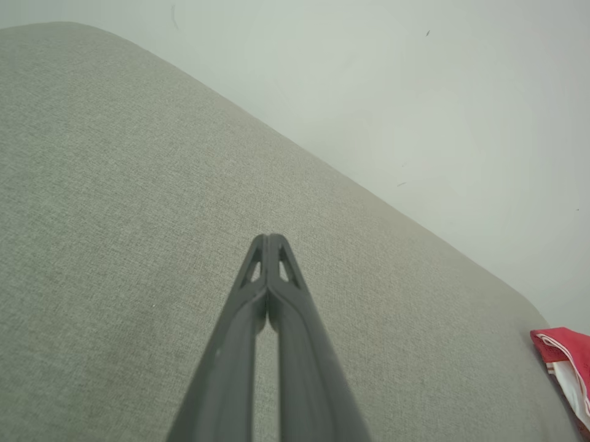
The front-to-back separation from the spot at pixel [52, 240] back to the spot at pixel [430, 403] is 10.1 centimetres.
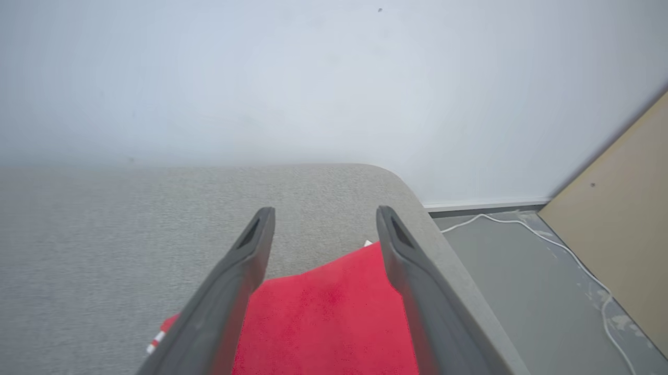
The front-to-back separation from the spot at pixel [95, 341] back to the spot at pixel [453, 96] is 34.2 centimetres.
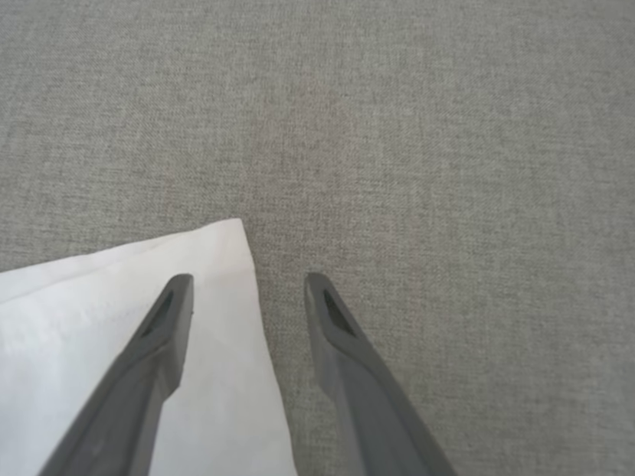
The front-to-back separation from the spot at pixel [325, 439] back to the spot at pixel [260, 97] is 2.6 centimetres.
